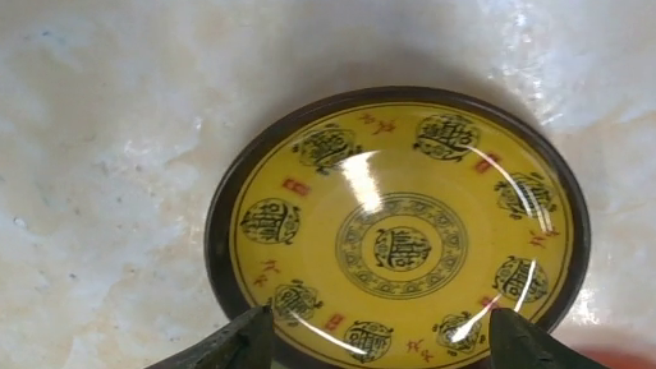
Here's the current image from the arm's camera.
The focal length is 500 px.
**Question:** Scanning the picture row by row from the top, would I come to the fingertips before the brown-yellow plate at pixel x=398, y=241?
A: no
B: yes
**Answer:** A: no

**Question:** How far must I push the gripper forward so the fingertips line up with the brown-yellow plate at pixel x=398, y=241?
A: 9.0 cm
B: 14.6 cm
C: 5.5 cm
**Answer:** C: 5.5 cm

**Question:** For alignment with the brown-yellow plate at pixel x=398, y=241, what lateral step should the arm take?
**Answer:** 0.5 cm right

